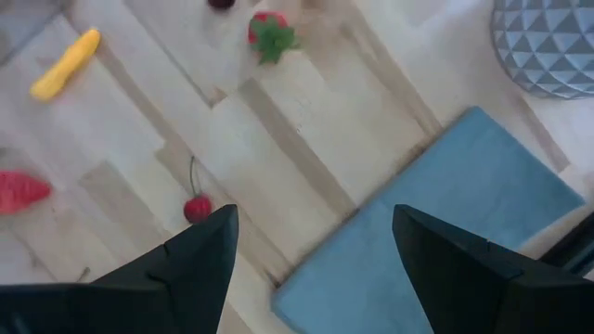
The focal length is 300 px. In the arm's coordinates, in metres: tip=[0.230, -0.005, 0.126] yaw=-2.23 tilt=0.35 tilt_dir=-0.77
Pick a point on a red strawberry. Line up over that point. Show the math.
Red strawberry: at (23, 190)
Where the gripper would land: (301, 186)
Offset right in the picture ~ -0.200 m
Offset up in the picture ~ 0.000 m
Picture right, in the arm's axes = (cos(yaw), sin(yaw)) = (cos(-2.23), sin(-2.23)) = (-0.612, -0.790)
Picture up, in the arm's axes = (-sin(yaw), cos(yaw)) = (0.790, -0.612)
Move = offset right * picture right + offset up * picture up = -0.200 * (-0.612, -0.790) + 0.000 * (0.790, -0.612) = (0.122, 0.158) m
Goal = tip + move = (0.230, -0.005) + (0.122, 0.158) = (0.352, 0.153) m
Distance to move = sqrt(0.122**2 + 0.158**2) = 0.200 m
Lined up to begin with (within 0.02 m)? 0.200 >= 0.02, so no
